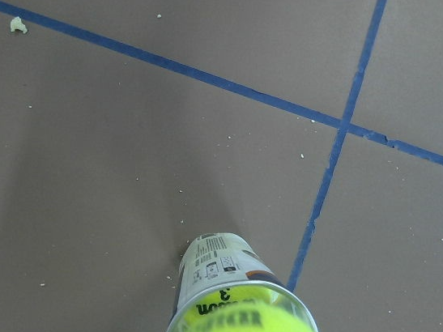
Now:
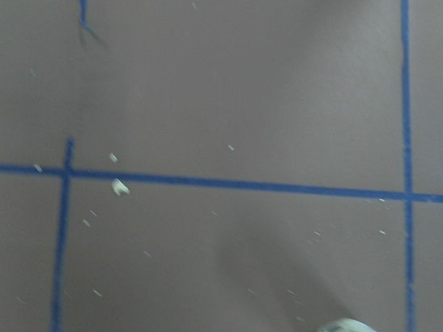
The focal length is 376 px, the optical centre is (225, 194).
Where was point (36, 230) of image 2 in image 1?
out of view
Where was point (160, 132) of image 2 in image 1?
out of view
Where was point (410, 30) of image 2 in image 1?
out of view
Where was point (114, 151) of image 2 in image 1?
out of view
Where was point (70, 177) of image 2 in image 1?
out of view
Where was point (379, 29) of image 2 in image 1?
out of view
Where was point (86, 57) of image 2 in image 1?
out of view
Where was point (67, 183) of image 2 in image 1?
out of view
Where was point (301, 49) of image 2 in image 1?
out of view
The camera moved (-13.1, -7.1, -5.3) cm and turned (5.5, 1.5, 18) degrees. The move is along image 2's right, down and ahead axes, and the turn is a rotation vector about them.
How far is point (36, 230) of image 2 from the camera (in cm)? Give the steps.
Same point in image 1: out of view, so can't triangulate
Depth by eye ~ 43.2 cm
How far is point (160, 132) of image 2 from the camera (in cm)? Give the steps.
Same point in image 1: out of view, so can't triangulate
Depth by eye ~ 44.8 cm
